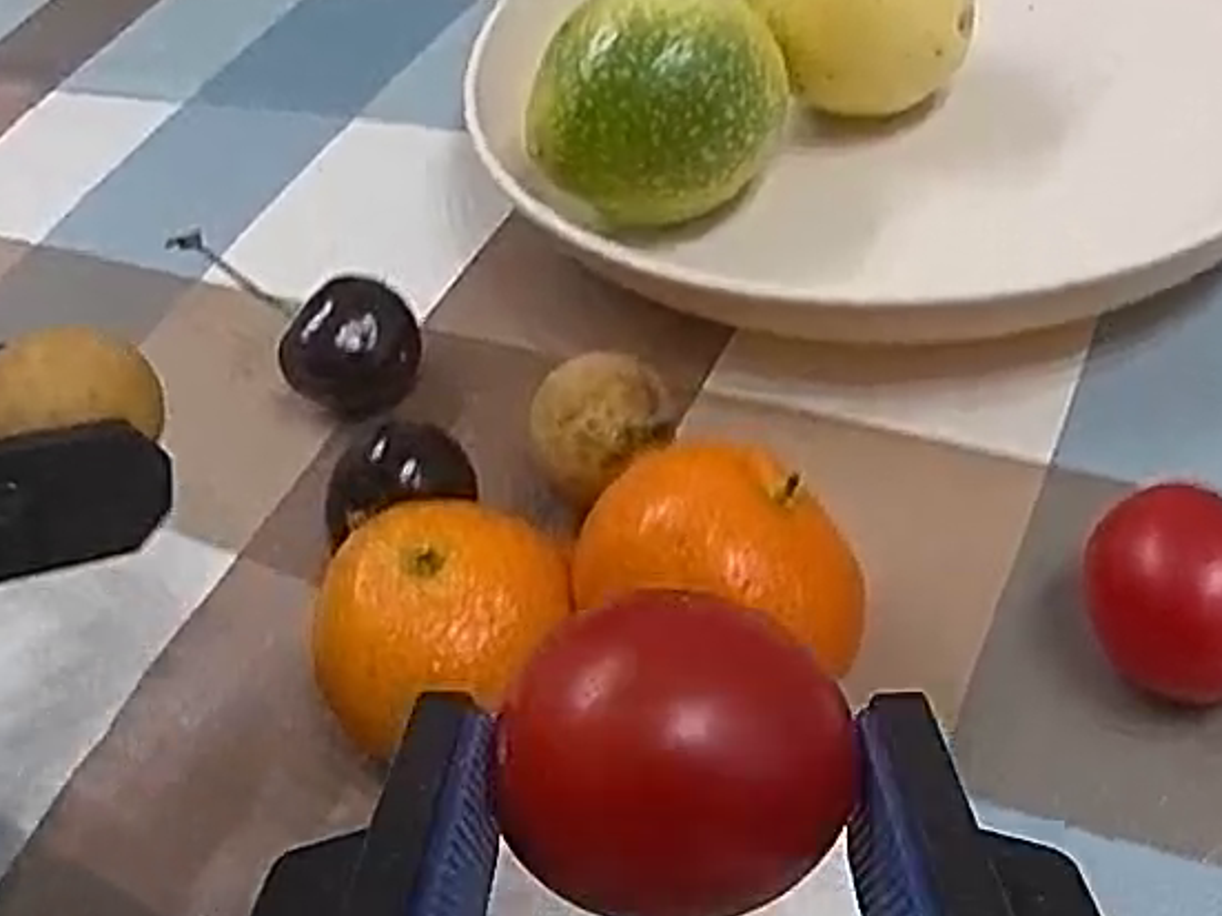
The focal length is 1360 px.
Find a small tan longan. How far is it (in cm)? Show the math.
Position in the image: (599, 418)
Endpoints: (537, 465), (656, 366)
Size in pixels = √((656 - 537)² + (465 - 366)²) = 155 px
Physical size ≈ 2.8 cm
Depth = focal length · physical size / size in pixels = 1360 · 2.8 / 155 = 24.6 cm
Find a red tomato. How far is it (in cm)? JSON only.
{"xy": [1187, 591], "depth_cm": 19.1}
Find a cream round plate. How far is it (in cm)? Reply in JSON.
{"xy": [1183, 69], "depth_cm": 31.8}
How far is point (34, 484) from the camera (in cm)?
14.9
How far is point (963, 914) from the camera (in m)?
0.084
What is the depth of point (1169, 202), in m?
0.285
